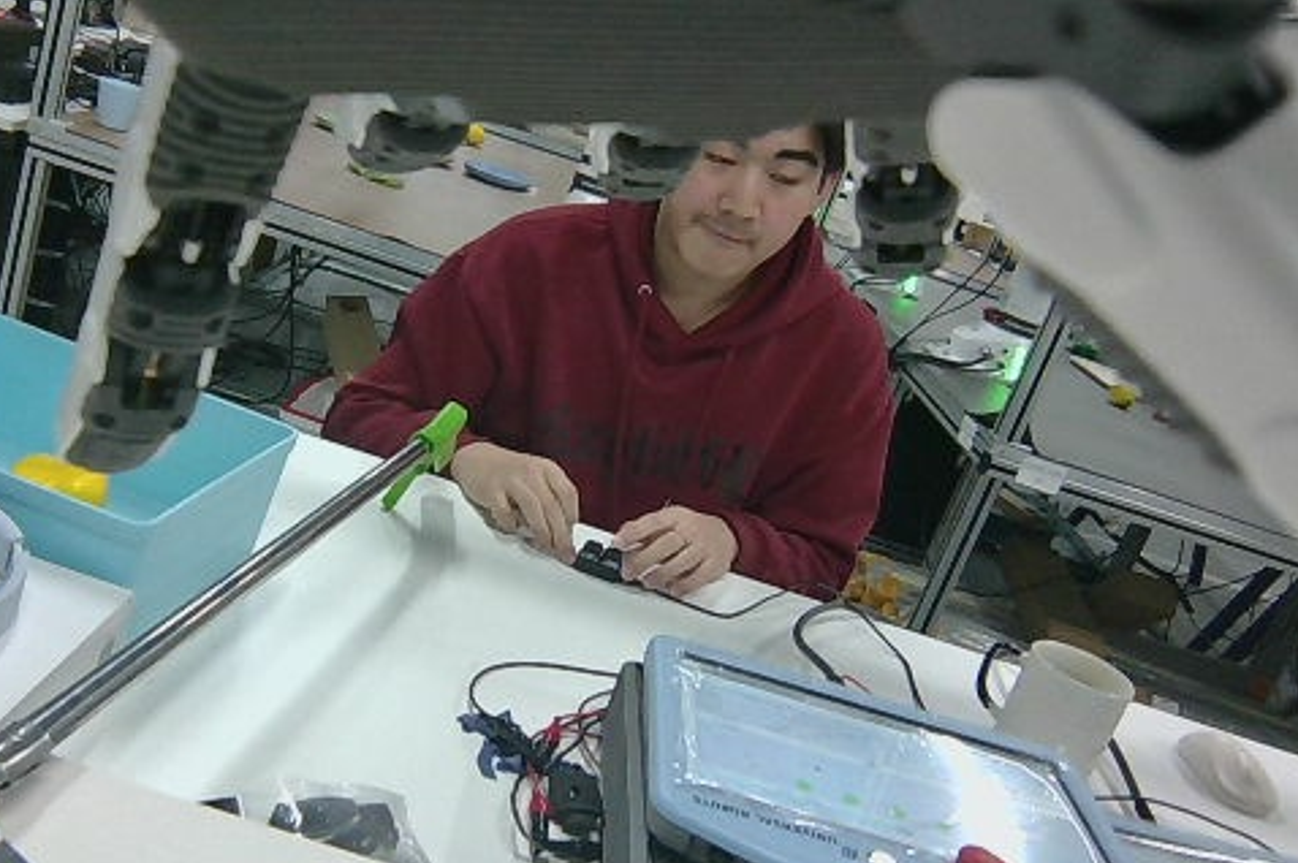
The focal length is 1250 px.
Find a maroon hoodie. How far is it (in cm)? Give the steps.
Location: (748, 419)
Opposite edges: (422, 285), (887, 435)
Apparent size = √((887 - 422)² + (435 - 285)²) = 489 px
Real size ≈ 54.9 cm
Distance from the camera = focal length · real size / apparent size = 1250 · 54.9 / 489 = 140.3 cm
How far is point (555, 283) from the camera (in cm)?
137.7
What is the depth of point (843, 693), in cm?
83.7
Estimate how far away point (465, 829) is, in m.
0.743
